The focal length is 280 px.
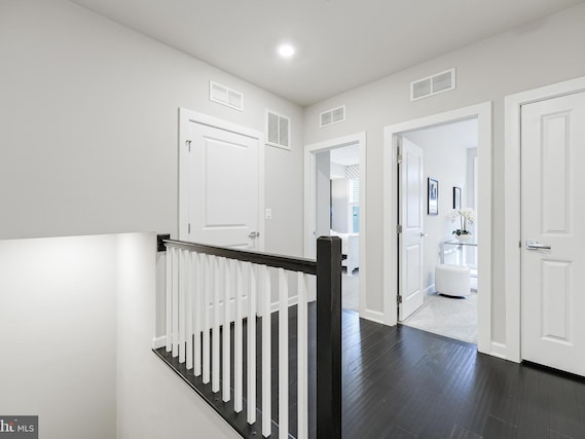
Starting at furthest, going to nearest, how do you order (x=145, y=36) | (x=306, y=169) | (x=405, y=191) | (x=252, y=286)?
(x=306, y=169) → (x=405, y=191) → (x=145, y=36) → (x=252, y=286)

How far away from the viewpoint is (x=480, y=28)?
2.27m

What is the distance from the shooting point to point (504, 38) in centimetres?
231

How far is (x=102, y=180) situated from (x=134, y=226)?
43 centimetres

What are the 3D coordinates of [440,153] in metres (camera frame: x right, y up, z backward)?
(2.52, 1.12, -4.66)

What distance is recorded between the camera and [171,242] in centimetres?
229

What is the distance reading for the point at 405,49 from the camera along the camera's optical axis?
2574 millimetres

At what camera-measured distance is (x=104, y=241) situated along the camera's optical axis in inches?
119

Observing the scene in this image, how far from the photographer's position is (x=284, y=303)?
4.19ft

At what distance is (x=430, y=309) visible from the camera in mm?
3545

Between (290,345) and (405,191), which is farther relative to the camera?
(405,191)

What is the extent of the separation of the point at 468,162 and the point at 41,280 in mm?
7464

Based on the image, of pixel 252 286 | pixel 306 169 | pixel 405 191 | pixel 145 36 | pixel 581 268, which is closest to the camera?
pixel 252 286

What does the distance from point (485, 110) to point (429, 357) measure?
2203 mm

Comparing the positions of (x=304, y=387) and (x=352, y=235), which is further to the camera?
(x=352, y=235)

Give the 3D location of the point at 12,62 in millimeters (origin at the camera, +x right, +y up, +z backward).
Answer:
(-1861, 1047, -1868)

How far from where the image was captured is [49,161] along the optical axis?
1995mm

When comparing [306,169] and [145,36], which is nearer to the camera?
[145,36]

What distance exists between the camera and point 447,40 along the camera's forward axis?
7.98ft

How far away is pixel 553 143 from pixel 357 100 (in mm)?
1944

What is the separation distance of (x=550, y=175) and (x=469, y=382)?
1.70 meters

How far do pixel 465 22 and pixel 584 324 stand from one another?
247cm

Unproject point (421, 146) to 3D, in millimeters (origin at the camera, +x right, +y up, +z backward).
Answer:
(1855, 1050, -3955)
